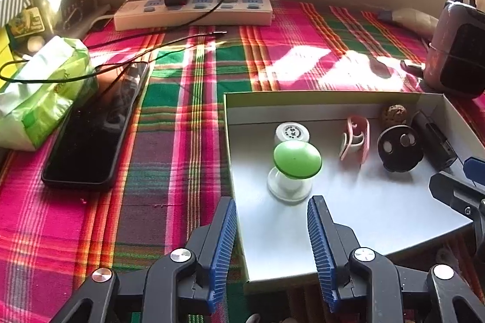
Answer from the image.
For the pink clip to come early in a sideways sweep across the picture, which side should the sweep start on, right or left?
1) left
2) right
2
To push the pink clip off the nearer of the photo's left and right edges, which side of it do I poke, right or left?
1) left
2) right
1
